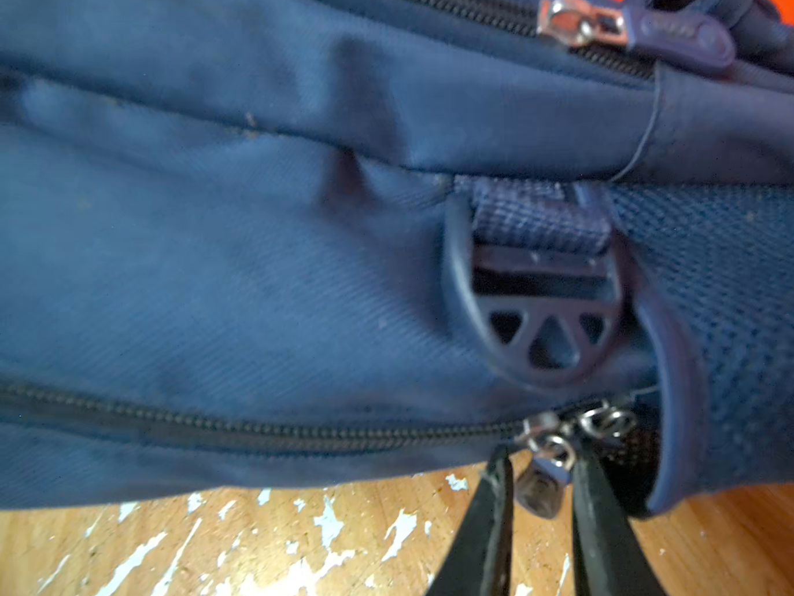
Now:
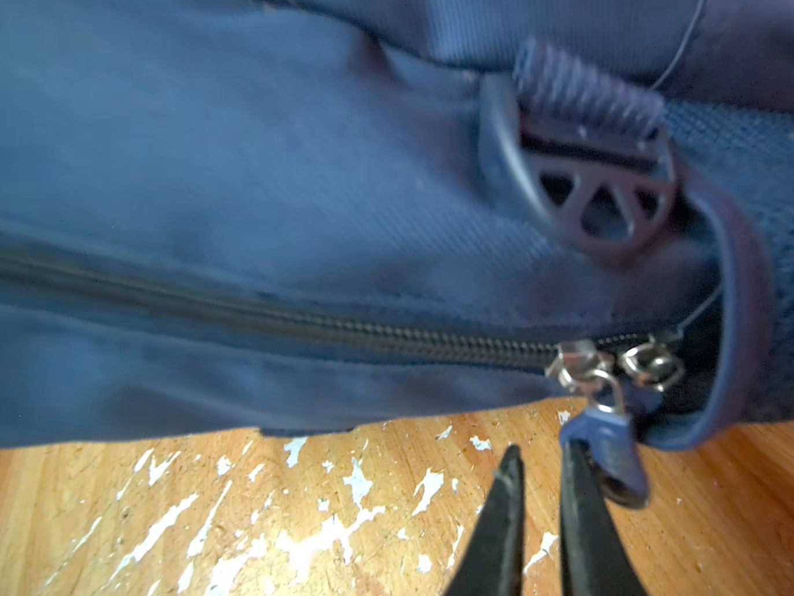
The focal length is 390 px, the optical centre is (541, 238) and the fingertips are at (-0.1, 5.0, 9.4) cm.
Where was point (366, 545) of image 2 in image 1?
[332, 594]
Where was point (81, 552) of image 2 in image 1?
[46, 593]
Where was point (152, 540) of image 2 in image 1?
[118, 582]
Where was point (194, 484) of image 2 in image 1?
[163, 521]
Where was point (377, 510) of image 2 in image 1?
[347, 554]
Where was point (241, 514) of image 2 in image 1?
[208, 556]
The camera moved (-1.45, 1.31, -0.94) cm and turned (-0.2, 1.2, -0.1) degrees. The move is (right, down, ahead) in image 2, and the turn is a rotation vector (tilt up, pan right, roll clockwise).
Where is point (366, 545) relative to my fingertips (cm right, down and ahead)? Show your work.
Match in image 1: (332, 594)
Lens distortion: small
Without the rotation = (332, 594) rotated by (0.2, -1.2, 0.1) degrees = (321, 595)
Disparity in y = 595 - 545 = 50 px
Pixels from centre = 595 - 238 = 357 px
Depth = (focal length * move down - pixels from centre * move ahead) / disparity = (390 * 1.31 - 357 * (-0.94)) / 50 = (510.9 - (-335.58)) / 50 = 846.48 / 50 = 16.9 cm
Right of the camera ≈ -7.6 cm
Down from the camera ≈ 12.5 cm
Offset = (right, down, depth) - fingertips = (-7.6, 12.5, 16.9) - (-0.1, 5.0, 9.4) = (-7.5, 7.5, 7.5) cm
If I closed now, would that point be between the fingertips? no
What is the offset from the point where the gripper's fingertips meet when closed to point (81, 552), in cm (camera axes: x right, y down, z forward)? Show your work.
Match in image 1: (46, 593)
Lens distortion: small
Without the rotation = (46, 593) rotated by (0.2, -1.2, 0.1) degrees = (25, 599)
Disparity in x = 25 - 81 = -56 px
Pixels from centre = 25 - 541 = -516 px
Depth = (focal length * move right - pixels from centre * move ahead) / disparity = (390 * (-1.45) - (-516) * (-0.94)) / (-56) = (-565.5 - 485.04) / (-56) = -1050.54 / (-56) = 18.8 cm
Right of the camera ≈ -22.3 cm
Down from the camera ≈ 14.3 cm
Offset = (right, down, depth) - fingertips = (-22.3, 14.3, 18.8) - (-0.1, 5.0, 9.4) = (-22.2, 9.3, 9.4) cm
If I closed now, would that point be between the fingertips? no
